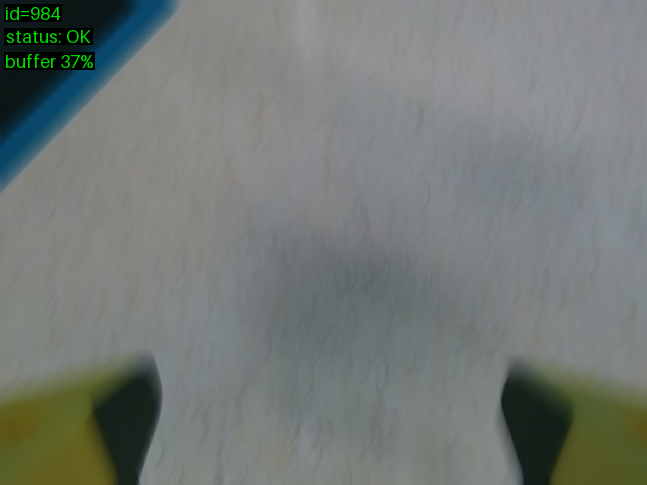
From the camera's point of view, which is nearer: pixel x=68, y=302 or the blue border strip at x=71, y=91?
pixel x=68, y=302

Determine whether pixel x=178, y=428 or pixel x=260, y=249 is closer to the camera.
pixel x=178, y=428

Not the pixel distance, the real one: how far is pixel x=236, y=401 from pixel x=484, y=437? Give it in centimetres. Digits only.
11.2

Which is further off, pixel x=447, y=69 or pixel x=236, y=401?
pixel x=447, y=69

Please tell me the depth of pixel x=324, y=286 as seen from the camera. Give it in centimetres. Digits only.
20.5

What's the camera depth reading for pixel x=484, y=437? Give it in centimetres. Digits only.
16.9

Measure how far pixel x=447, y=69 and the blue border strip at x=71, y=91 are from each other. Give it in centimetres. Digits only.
27.1

